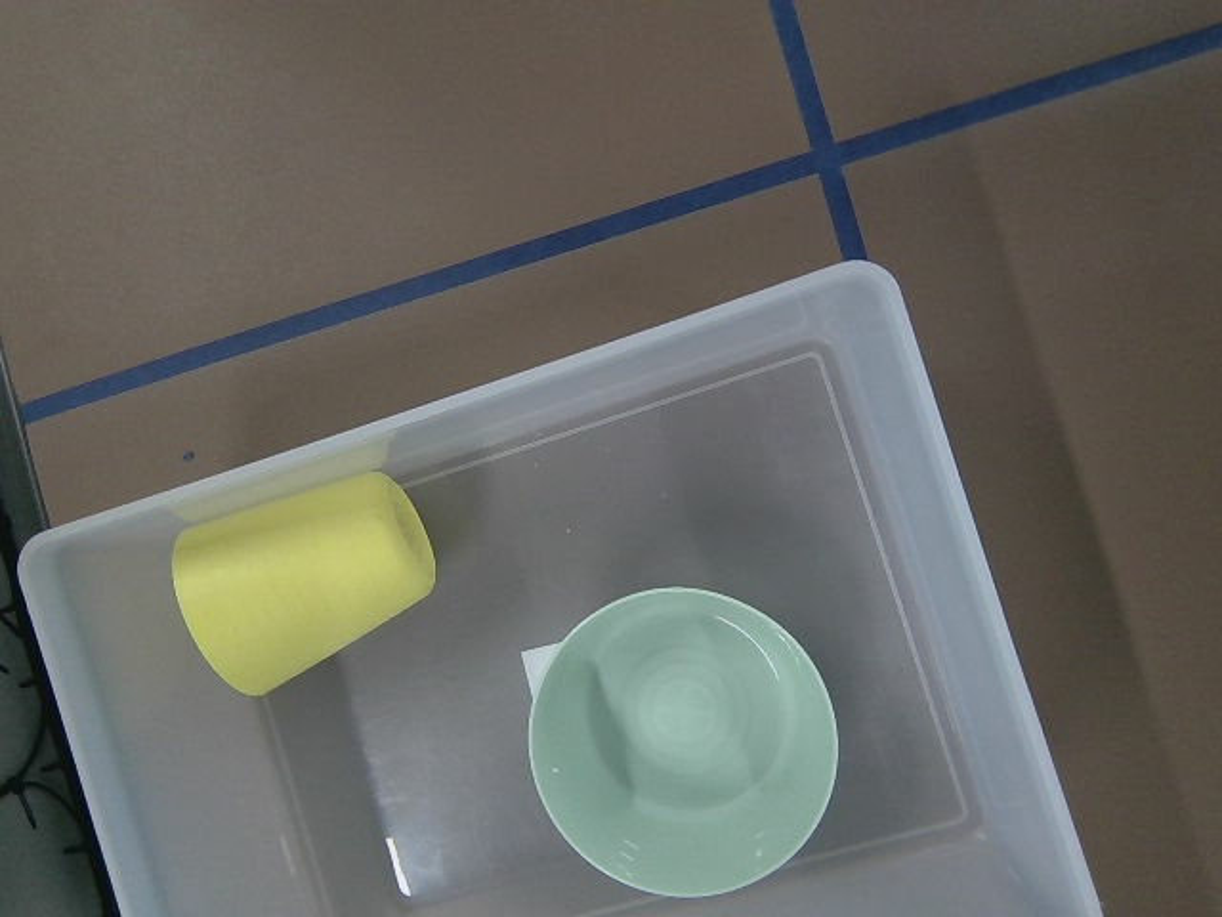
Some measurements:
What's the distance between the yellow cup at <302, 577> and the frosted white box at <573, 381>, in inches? Roughly 5.1in in a straight line.
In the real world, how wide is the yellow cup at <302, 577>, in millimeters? That'd be about 65mm.
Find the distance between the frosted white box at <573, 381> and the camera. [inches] Close to 12.6in.
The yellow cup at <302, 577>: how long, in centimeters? 9.6cm.
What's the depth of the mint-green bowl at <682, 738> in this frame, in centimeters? 38.7cm.
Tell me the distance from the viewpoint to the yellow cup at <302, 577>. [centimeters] That's 34.1cm.
